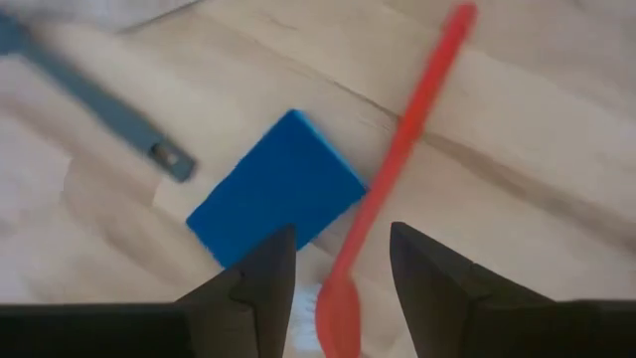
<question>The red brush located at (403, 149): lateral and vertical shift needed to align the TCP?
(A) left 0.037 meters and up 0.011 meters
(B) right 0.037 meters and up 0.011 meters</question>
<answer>B</answer>
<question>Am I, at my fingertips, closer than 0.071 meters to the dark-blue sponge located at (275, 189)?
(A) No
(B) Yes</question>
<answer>A</answer>
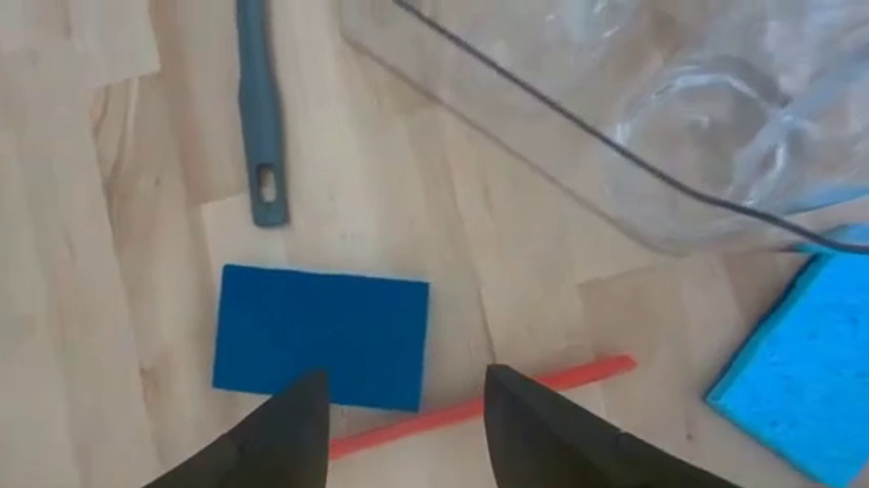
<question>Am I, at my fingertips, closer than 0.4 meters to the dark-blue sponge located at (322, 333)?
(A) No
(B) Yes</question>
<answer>B</answer>
